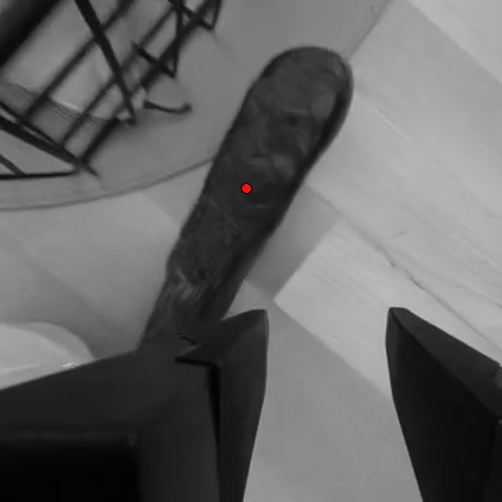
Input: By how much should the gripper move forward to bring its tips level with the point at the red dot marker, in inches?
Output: approximately 1.9 inches
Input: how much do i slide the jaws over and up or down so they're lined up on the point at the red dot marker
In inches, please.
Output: 0.9 inches to the left and 0.9 inches up
